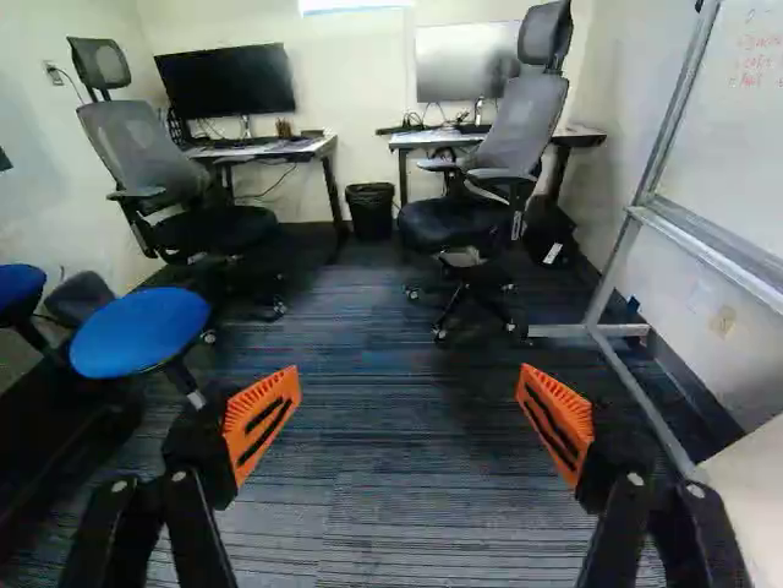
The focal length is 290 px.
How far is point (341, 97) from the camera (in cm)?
196.4
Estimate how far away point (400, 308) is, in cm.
163.8
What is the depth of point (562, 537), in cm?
79.1
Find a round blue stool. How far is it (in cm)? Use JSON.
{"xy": [151, 325], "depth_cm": 75.9}
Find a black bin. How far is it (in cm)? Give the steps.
Pixel: (368, 201)
Edge pixels: (370, 184), (370, 240)
Apparent size = 240 − 184 = 56 px
Actual size ≈ 42.3 cm
Distance from the camera = focal length × actual size / apparent size = 290 × 42.3 / 56 = 219.1 cm
